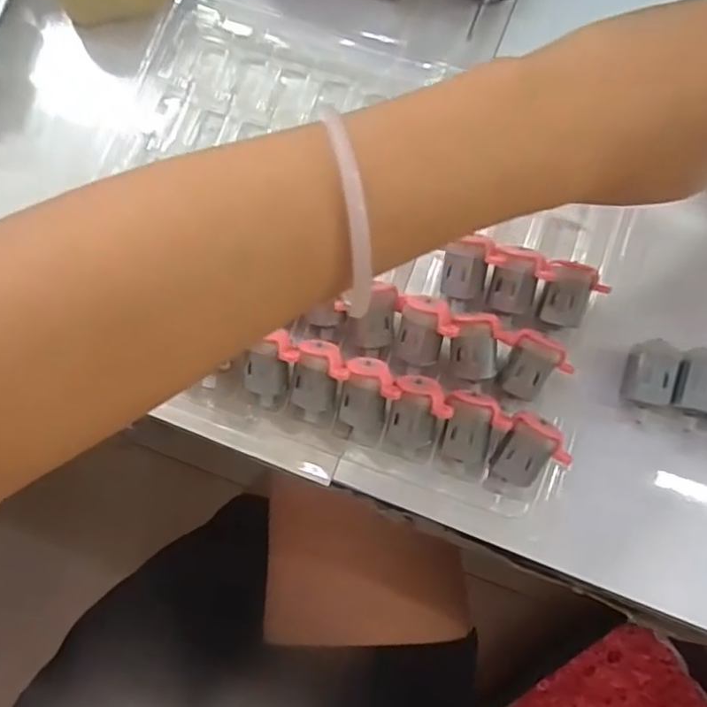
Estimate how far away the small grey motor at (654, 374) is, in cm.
26.3
